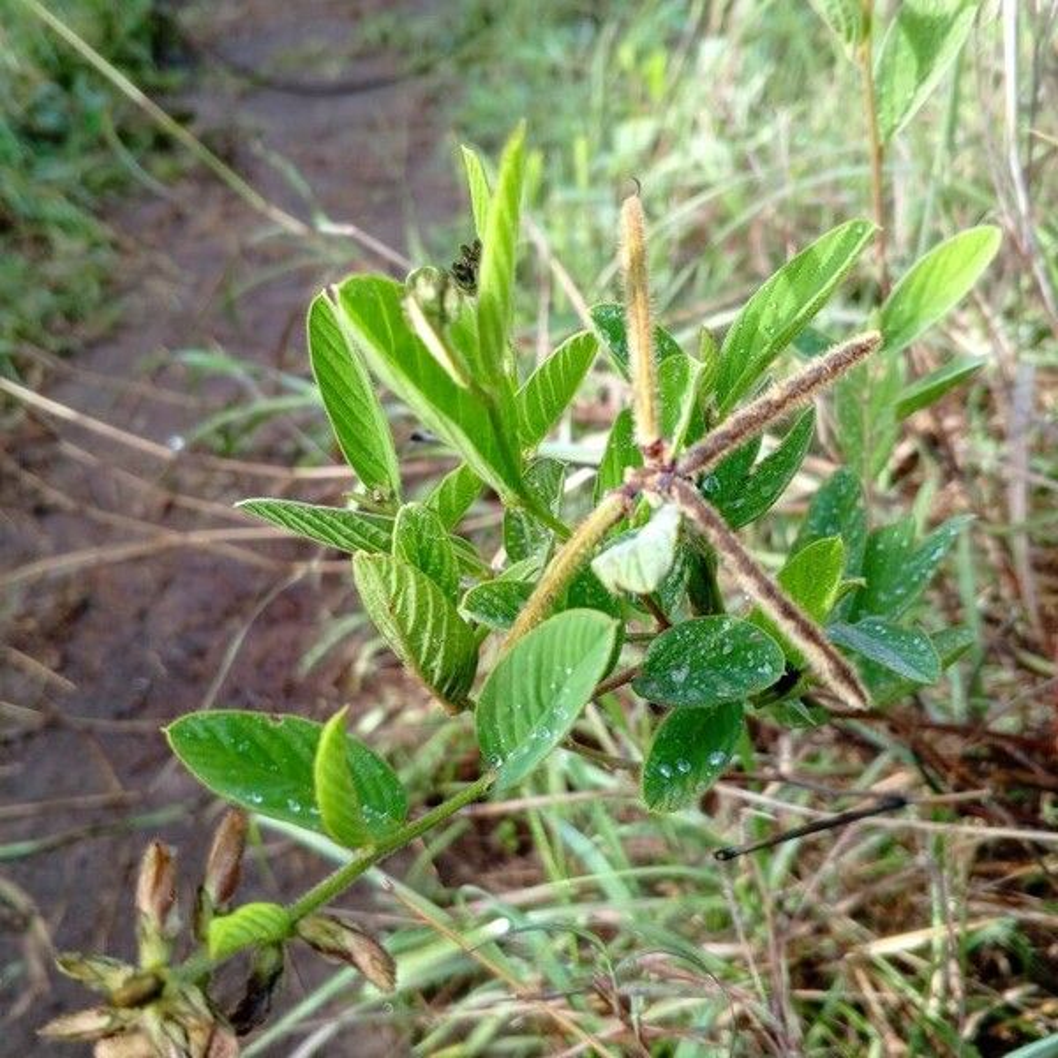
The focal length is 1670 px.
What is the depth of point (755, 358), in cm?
30.4
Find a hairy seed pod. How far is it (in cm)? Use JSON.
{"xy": [639, 328], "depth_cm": 25.8}
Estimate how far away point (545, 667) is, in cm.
27.2
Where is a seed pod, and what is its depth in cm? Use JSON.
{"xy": [350, 947], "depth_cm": 26.3}
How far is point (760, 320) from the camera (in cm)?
30.6
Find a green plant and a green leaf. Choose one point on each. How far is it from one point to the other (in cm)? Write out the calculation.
Green plant: pixel (554, 577), depth: about 26.6 cm
Green leaf: pixel (499, 265), depth: about 24.1 cm
Difference in the image plane: about 4.6 cm
Depth difference = 26.6 - 24.1 = 2.5 cm
Total distance = sqrt(difference in the image plane^2 + depth difference^2) = sqrt(4.6^2 + 2.5^2) = 5.2 cm
